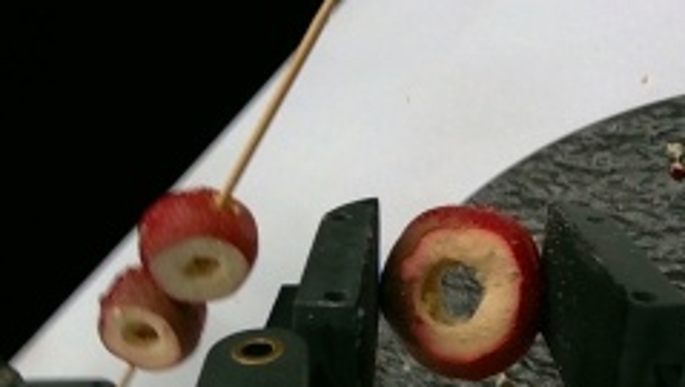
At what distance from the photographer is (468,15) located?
37.8 centimetres

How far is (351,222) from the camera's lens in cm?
10.2

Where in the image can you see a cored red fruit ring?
(460,293)

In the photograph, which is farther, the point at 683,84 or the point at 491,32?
the point at 491,32

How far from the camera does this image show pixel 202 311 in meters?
0.19

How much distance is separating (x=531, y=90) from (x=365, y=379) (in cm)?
23.5

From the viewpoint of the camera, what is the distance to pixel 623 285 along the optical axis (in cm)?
7.3

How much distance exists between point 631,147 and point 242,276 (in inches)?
5.09

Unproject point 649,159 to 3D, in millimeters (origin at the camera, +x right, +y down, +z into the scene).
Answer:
(98, -11, 190)

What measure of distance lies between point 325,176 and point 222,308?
0.09 metres

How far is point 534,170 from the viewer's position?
0.21 metres

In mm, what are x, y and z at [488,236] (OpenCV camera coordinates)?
(25, 7, 102)

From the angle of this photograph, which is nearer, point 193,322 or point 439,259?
point 439,259

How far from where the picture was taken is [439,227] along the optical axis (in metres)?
0.11

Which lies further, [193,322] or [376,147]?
[376,147]

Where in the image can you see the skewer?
(282, 87)

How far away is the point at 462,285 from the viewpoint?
0.21m

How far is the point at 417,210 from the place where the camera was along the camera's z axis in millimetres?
282
